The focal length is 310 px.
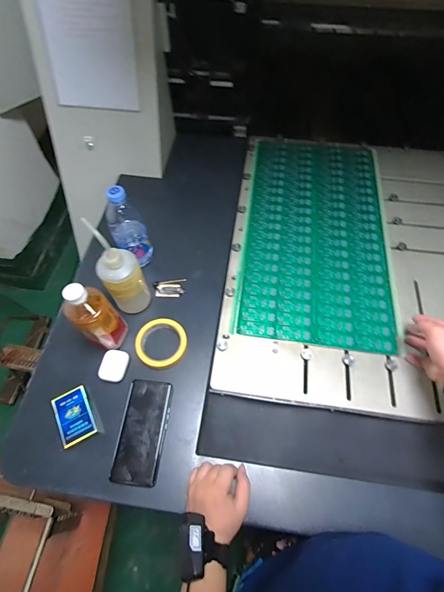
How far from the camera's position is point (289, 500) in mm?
501

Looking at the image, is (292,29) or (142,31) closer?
(142,31)

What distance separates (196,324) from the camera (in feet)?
2.166

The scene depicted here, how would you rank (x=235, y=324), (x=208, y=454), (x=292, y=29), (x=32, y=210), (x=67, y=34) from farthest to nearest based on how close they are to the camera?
(x=32, y=210), (x=292, y=29), (x=67, y=34), (x=235, y=324), (x=208, y=454)

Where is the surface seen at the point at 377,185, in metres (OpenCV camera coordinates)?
(0.410, -0.292, 0.832)

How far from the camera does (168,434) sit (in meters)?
0.550

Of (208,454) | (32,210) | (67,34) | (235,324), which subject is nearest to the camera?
(208,454)

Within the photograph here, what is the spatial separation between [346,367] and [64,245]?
163.2 centimetres

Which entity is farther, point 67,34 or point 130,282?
point 67,34

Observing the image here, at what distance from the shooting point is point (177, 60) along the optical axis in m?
0.878

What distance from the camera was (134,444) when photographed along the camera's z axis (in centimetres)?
53.4

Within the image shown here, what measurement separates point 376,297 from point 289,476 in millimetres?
397

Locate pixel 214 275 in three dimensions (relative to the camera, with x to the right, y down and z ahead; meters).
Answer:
(-0.018, -0.047, 0.715)

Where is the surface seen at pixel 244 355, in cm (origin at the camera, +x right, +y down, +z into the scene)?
(4.3, 11.7, 61.2)

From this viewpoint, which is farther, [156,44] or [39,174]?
[39,174]

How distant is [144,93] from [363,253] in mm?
645

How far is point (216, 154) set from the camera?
2.999 feet

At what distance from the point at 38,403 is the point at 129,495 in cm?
22.3

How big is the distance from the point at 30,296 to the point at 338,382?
1537 millimetres

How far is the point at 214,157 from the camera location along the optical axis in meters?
0.909

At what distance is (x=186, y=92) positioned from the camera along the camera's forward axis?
0.948 m

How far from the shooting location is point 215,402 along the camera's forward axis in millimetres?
589

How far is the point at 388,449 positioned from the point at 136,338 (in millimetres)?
506
